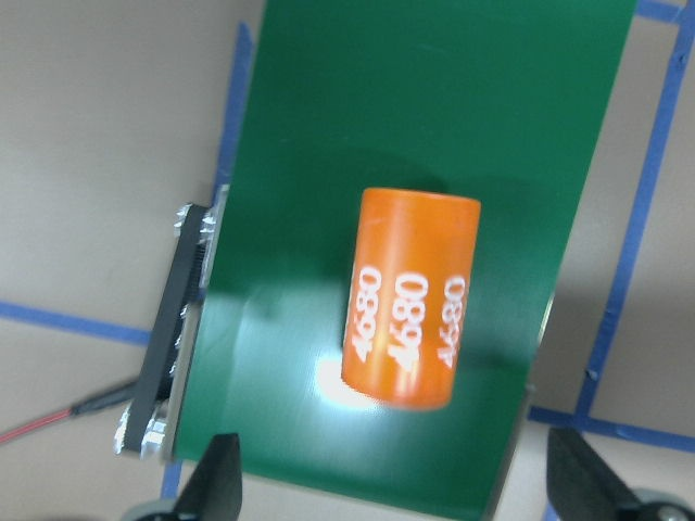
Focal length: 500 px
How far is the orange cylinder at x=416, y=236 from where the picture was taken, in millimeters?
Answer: In camera coordinates, the orange cylinder at x=416, y=236 has a depth of 173 mm.
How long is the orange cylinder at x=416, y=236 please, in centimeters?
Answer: The length of the orange cylinder at x=416, y=236 is about 7.5 cm.
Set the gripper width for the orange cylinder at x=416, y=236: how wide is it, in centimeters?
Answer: A gripper closing on the orange cylinder at x=416, y=236 needs an opening of about 4.2 cm.
